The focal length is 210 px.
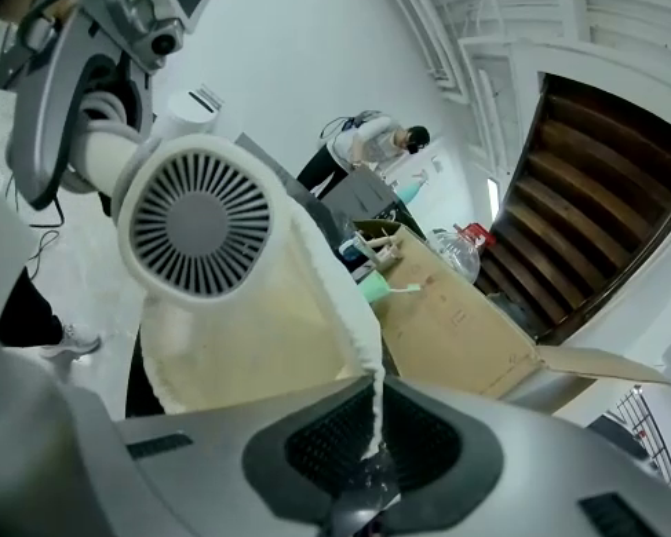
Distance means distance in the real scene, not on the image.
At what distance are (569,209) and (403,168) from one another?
6.648 feet

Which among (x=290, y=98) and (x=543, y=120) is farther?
(x=290, y=98)

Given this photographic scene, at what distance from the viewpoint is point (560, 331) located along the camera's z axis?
1.177 meters

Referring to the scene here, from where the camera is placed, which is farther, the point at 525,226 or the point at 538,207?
the point at 525,226

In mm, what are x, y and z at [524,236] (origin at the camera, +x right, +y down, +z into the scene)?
(1829, -339, 1508)

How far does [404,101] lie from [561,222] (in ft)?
6.856

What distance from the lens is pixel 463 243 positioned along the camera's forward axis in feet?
2.112

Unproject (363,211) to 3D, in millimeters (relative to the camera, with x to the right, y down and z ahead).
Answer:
(133, -288, 1017)

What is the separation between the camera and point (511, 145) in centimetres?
161.1

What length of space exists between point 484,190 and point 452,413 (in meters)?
4.102

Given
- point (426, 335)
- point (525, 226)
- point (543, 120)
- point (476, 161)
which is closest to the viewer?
point (426, 335)

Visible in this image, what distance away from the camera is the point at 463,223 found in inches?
133.67

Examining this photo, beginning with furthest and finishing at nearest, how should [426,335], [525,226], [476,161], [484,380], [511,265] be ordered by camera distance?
[476,161]
[511,265]
[525,226]
[426,335]
[484,380]

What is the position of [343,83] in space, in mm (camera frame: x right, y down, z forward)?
(-4, -1915, 1757)

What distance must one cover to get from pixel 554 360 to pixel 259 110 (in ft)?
8.794

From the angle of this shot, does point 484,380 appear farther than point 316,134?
No

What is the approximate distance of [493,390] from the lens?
28.5 centimetres

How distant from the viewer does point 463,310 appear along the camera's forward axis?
1.268ft

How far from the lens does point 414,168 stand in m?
2.552

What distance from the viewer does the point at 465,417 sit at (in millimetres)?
52

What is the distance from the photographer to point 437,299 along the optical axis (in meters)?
0.447

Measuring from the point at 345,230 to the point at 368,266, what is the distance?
478 millimetres

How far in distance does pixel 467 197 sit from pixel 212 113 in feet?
12.149
